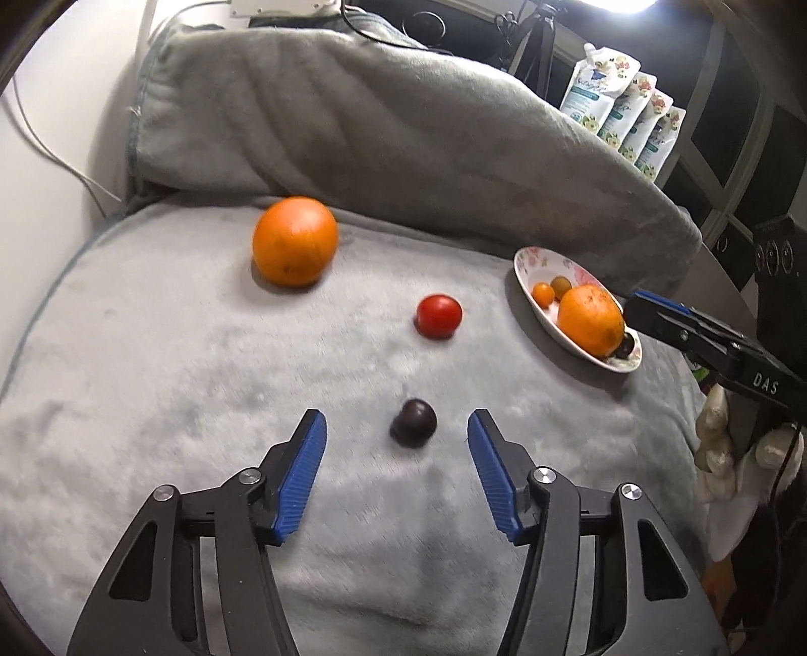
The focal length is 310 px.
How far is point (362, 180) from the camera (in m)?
0.276
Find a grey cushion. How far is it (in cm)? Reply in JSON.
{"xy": [152, 379], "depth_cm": 13.6}
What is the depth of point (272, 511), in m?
0.065
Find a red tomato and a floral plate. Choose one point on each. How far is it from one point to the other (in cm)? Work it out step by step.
Red tomato: at (438, 316), depth ≈ 21.3 cm
Floral plate: at (530, 263), depth ≈ 31.5 cm
Gap in the image plane ≈ 13.7 cm
Depth gap = 31.5 − 21.3 = 10.2 cm
Total distance = √(gap in the image plane² + depth gap²) = √(13.7² + 10.2²) = 17.1 cm
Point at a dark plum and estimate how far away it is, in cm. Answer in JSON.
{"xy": [414, 423], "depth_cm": 15.6}
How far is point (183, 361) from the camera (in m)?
0.152
